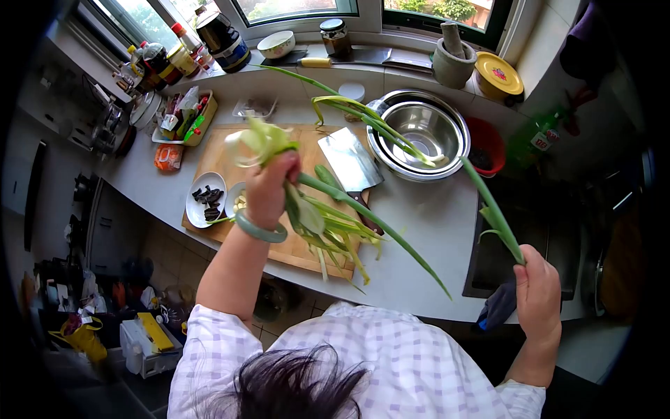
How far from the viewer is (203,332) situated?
0.196 metres

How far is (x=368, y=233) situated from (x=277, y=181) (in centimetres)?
18.8

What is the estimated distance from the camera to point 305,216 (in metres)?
0.265

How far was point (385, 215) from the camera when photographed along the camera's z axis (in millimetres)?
524

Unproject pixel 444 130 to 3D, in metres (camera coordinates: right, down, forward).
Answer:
(0.299, -0.184, 0.478)

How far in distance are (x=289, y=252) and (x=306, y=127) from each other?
1.154 feet

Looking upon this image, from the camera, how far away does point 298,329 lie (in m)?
0.285

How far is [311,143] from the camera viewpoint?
584 millimetres

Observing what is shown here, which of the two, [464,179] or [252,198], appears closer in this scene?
[252,198]

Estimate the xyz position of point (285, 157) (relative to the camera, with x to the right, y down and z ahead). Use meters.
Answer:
(-0.046, -0.046, 0.223)

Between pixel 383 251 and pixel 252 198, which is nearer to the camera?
pixel 252 198

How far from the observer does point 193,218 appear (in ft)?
1.886

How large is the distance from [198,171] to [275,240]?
1.863ft

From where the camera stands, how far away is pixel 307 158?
58.5 cm

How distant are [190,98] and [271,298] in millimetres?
1071

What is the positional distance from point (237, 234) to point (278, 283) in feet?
3.320

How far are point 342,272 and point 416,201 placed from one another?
0.253 meters

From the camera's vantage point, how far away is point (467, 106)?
44.5cm

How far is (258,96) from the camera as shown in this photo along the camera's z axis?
0.720 meters

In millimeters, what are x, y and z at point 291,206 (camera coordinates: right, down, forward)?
(-49, 7, 275)
